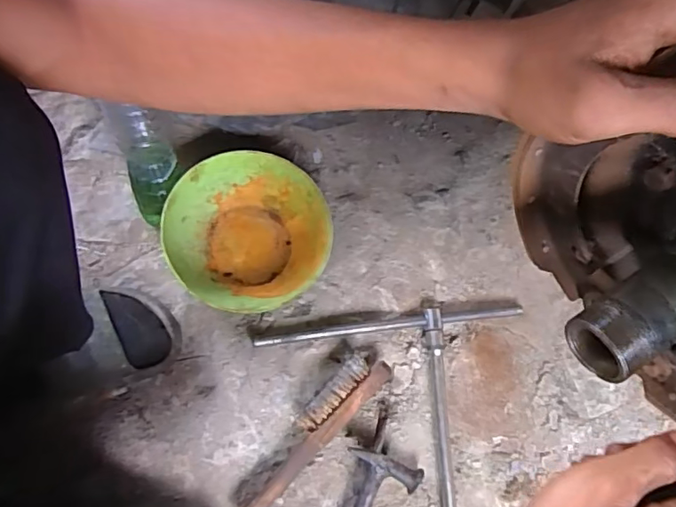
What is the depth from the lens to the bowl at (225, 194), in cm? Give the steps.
Edges: (159, 231), (332, 231)
Actual size across the line of sight ≈ 21.9 cm
Size in the image = 332 - 159 = 173 px
Focal length ≈ 530 px
Depth = focal length · actual size / size in the image = 530 · 21.9 / 173 = 67.1 cm
